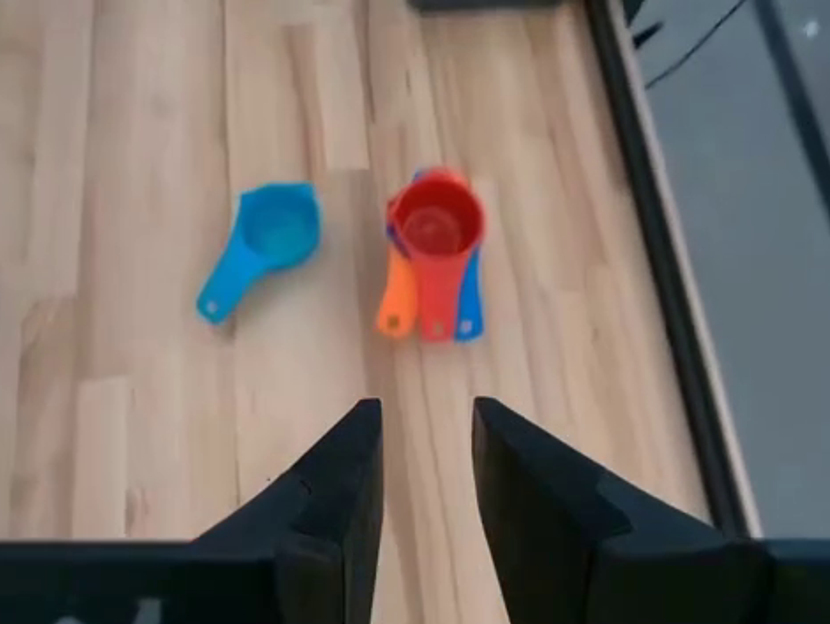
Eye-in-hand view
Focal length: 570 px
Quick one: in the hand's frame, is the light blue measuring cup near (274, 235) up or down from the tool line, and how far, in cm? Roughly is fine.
down: 5 cm
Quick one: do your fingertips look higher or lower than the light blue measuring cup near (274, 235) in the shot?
lower
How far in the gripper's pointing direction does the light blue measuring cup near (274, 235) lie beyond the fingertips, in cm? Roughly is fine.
41 cm
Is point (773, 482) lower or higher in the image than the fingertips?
lower
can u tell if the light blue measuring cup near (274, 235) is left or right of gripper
left
